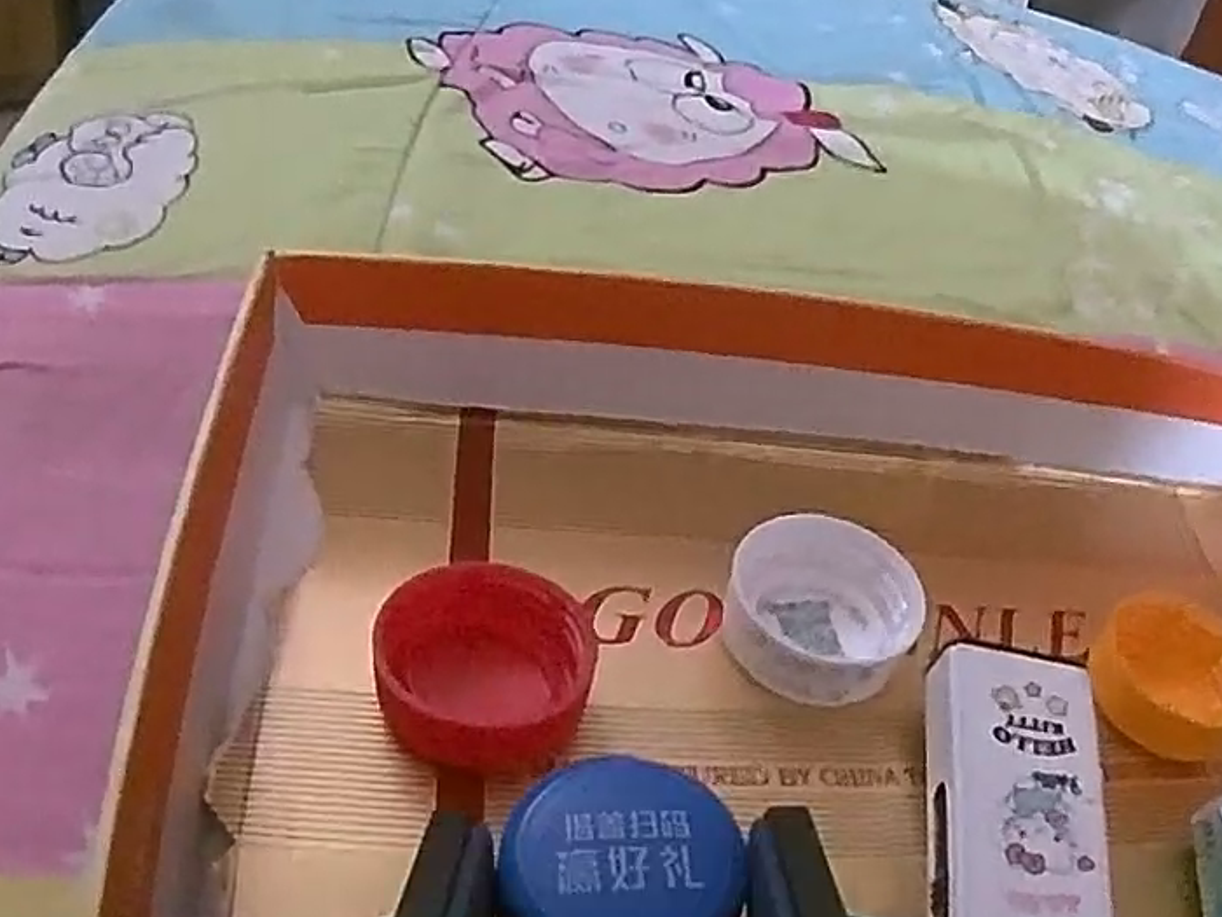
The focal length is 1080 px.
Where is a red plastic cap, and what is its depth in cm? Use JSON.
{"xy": [482, 661], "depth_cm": 14.7}
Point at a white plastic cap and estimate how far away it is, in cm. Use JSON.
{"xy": [830, 606], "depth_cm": 16.1}
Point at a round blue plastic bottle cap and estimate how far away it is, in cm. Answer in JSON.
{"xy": [624, 879], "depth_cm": 11.7}
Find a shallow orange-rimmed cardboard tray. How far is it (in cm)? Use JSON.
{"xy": [912, 346], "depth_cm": 18.3}
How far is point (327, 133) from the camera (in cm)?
25.2
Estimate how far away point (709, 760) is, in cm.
15.0
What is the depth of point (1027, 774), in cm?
13.9
